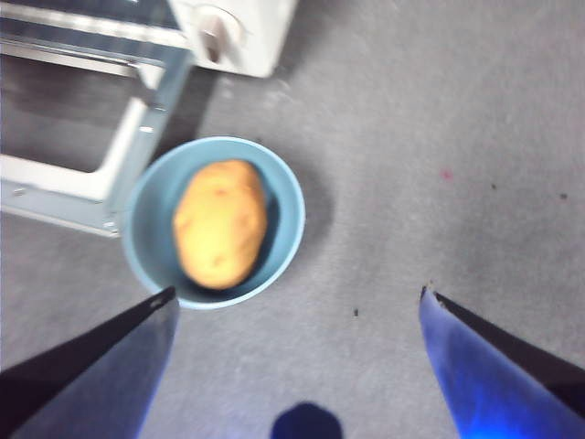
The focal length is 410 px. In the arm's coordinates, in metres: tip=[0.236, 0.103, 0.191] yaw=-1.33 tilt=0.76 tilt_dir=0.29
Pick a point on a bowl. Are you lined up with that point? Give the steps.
Bowl: at (288, 214)
Going straight down, the gripper lands at: (307, 346)
Error right in the picture ≈ -0.014 m
Error up in the picture ≈ 0.091 m
Picture right, in the arm's axes = (cos(yaw), sin(yaw)) = (cos(-1.33), sin(-1.33)) = (0.238, -0.971)
Picture up, in the arm's axes = (-sin(yaw), cos(yaw)) = (0.971, 0.238)
Move = error right · picture right + error up · picture up = -0.014 · (0.238, -0.971) + 0.091 · (0.971, 0.238) = (0.085, 0.035) m
Goal = tip + move = (0.236, 0.103) + (0.085, 0.035) = (0.321, 0.138) m
Length of the move = √(0.085² + 0.035²) = 0.092 m
Lined up (within 0.02 m)? 0.092 ≥ 0.02, so no
